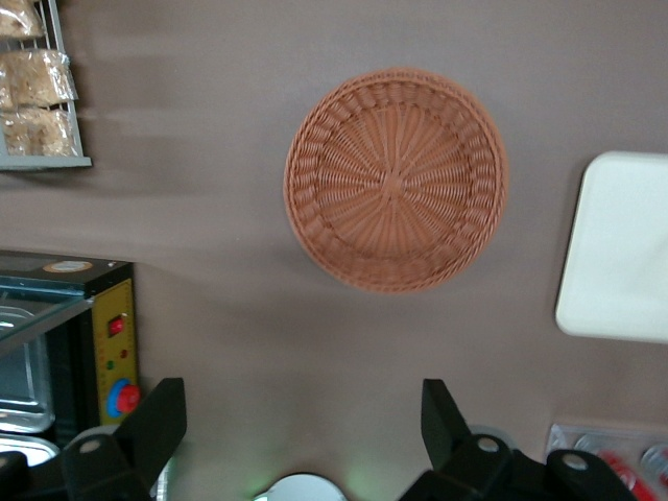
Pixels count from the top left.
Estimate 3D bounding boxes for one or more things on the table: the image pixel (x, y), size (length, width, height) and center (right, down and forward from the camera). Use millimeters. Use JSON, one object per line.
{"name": "round wicker basket", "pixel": [396, 180], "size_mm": [285, 282, 57], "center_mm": [81, -90, 562]}

